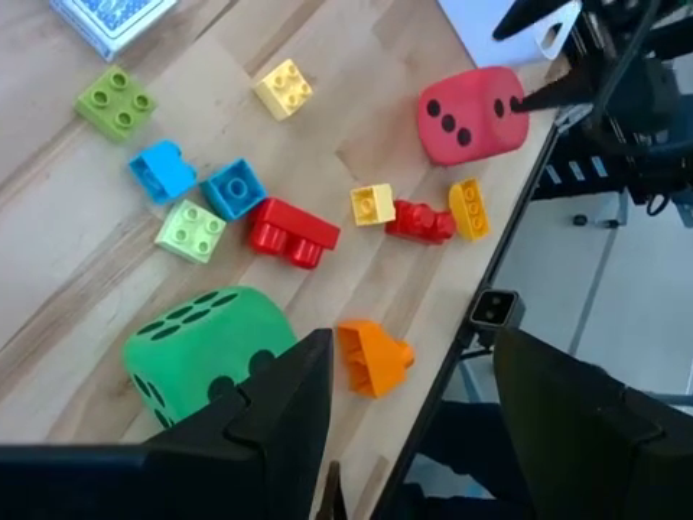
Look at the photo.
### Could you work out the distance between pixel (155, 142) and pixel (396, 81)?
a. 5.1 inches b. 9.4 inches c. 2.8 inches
b.

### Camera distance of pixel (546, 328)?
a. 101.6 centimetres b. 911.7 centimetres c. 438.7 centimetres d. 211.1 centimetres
d.

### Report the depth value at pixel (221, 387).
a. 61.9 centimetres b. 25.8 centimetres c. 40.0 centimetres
b.

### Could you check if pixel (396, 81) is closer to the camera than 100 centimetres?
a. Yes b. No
a.

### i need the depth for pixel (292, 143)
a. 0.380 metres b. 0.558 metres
a.

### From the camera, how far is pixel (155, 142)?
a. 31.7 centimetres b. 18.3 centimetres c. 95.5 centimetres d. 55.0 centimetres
a.

